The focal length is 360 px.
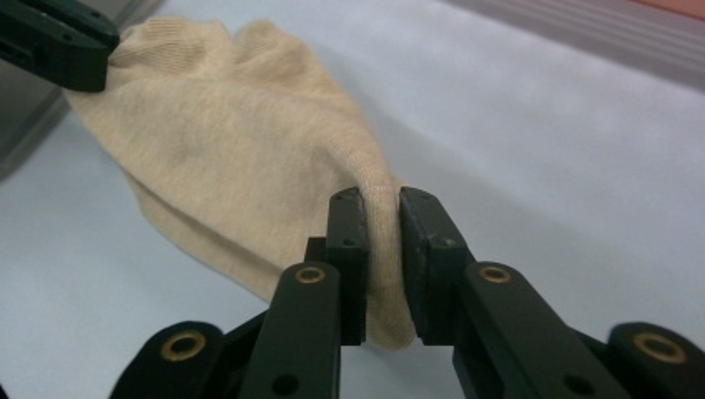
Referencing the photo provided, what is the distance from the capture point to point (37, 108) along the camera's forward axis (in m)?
0.208

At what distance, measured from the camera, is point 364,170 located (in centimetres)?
10.1

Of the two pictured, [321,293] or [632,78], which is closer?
[321,293]

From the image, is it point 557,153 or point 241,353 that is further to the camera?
point 557,153

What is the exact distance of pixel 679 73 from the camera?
0.136 m

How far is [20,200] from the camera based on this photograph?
191 mm

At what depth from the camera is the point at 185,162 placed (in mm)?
140

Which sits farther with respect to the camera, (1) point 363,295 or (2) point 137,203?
(2) point 137,203

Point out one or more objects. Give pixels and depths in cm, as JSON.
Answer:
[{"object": "sock", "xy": [250, 132], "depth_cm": 12.8}]

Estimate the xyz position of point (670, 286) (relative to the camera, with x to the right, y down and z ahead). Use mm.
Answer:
(104, 28, 116)

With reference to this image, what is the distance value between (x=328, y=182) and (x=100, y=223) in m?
0.134

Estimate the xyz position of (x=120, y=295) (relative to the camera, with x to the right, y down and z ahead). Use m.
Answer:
(-0.103, 0.043, 0.161)

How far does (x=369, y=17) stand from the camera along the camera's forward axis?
17.8 centimetres

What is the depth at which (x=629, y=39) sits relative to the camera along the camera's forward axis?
0.475 feet

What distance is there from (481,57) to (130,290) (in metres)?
0.187

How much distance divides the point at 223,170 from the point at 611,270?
5.52 inches

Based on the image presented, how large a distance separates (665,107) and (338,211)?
13.4 cm

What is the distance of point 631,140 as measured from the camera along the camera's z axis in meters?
0.133
